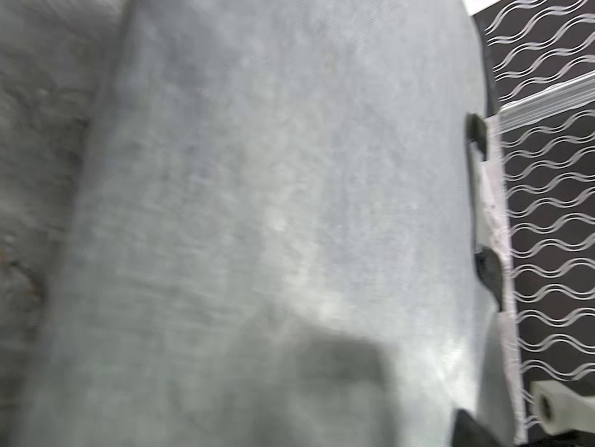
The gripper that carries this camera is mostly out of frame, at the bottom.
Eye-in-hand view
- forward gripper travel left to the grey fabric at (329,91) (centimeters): 4.0
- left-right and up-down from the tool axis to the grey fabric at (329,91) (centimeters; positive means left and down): (0.2, -9.0)
